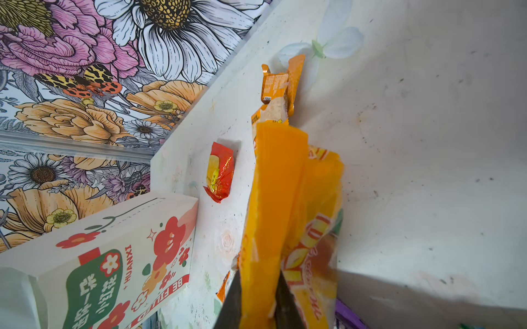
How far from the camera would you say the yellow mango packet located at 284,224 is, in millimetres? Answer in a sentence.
The yellow mango packet located at 284,224 appears at a camera distance of 72mm.
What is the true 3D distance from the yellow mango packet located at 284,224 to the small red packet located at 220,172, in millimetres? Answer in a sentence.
Going straight from the yellow mango packet located at 284,224 to the small red packet located at 220,172 covers 261mm.
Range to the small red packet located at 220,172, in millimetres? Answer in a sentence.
In camera coordinates, the small red packet located at 220,172 has a depth of 321mm.
